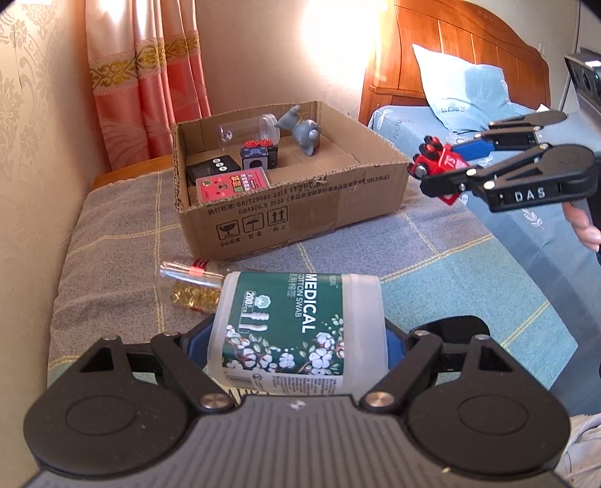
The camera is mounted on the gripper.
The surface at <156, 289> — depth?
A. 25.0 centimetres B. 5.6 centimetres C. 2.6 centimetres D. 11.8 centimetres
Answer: A.
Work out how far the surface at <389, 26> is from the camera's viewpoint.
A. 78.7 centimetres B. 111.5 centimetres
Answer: A.
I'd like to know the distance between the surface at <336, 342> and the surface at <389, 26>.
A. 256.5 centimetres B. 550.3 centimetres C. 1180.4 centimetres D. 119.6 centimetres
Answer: D.
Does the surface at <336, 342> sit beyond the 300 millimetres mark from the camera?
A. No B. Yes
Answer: A.
